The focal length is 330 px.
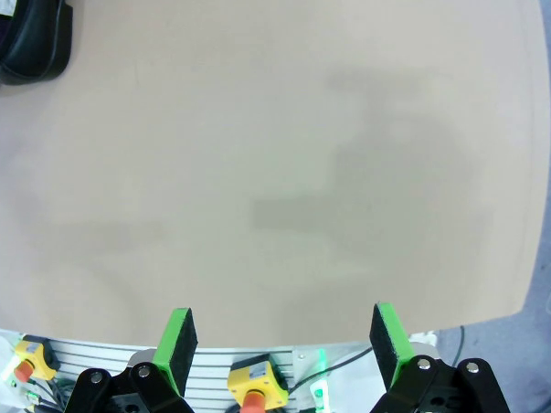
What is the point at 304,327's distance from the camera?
0.334 metres

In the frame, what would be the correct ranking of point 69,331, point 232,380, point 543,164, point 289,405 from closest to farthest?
point 543,164
point 69,331
point 232,380
point 289,405

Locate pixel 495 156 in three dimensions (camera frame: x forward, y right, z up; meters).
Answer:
(0.273, 0.215, 0.051)

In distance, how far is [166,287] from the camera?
0.326 meters

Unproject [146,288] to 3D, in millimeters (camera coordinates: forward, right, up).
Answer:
(328, -138, -86)

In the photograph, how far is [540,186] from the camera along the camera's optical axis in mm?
277

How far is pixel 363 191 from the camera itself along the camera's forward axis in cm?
28.9

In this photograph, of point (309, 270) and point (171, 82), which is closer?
point (171, 82)

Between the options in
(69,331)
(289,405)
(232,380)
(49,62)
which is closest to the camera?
(49,62)

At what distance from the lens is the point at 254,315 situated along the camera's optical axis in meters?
0.332

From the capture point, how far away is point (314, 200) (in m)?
0.294

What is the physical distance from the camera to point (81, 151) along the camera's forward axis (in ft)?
0.946

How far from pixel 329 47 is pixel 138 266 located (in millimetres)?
279

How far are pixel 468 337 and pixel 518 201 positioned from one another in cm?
147.9

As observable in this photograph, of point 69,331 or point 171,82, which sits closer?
point 171,82

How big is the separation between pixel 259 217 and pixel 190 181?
0.071 metres

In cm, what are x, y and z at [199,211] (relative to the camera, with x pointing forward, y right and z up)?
(30.1, -7.0, -0.4)

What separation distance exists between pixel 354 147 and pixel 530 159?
196 millimetres

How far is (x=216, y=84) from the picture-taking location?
0.268m

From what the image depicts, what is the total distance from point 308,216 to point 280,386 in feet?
1.154

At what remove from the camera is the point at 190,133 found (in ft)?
0.921

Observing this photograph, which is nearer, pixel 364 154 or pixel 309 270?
pixel 364 154

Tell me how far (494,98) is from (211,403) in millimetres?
662
